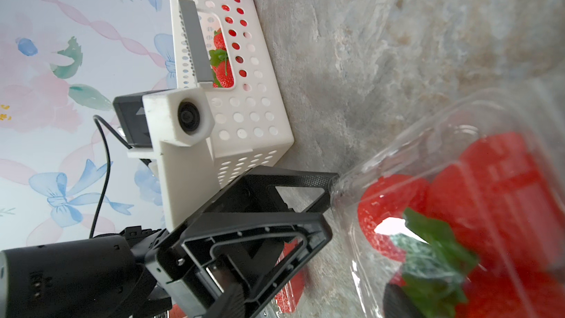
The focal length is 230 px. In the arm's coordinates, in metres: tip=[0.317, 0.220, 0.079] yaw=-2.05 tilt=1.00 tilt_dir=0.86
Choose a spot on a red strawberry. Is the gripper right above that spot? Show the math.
Red strawberry: pixel (395, 193)
Spot straight below the gripper: (422, 240)
Error right in the image ≈ 0.004 m
Error up in the image ≈ 0.036 m
Image right, in the arm's axes = (cos(yaw), sin(yaw)) = (cos(-2.05), sin(-2.05)) = (-0.461, -0.887)
Image up, in the arm's axes = (-sin(yaw), cos(yaw)) = (0.887, -0.461)
Move = error right × image right + error up × image up = 0.004 × (-0.461, -0.887) + 0.036 × (0.887, -0.461) = (0.030, -0.020) m
Target = tip + move = (0.317, 0.220) + (0.030, -0.020) = (0.347, 0.200) m
Distance to move = √(0.030² + (-0.020)²) = 0.036 m
Lined up (within 0.02 m)? 0.036 ≥ 0.02, so no
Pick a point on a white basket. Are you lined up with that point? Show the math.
White basket: pixel (252, 135)
Spot straight below the gripper: (422, 240)
Error right in the image ≈ -0.145 m
Error up in the image ≈ 0.041 m
Image right, in the arm's axes = (cos(yaw), sin(yaw)) = (cos(-2.05), sin(-2.05)) = (-0.461, -0.887)
Image up, in the arm's axes = (-sin(yaw), cos(yaw)) = (0.887, -0.461)
Move = error right × image right + error up × image up = -0.145 × (-0.461, -0.887) + 0.041 × (0.887, -0.461) = (0.103, 0.110) m
Target = tip + move = (0.317, 0.220) + (0.103, 0.110) = (0.420, 0.330) m
Distance to move = √(0.103² + 0.110²) = 0.151 m
Lined up (within 0.02 m)? 0.151 ≥ 0.02, so no
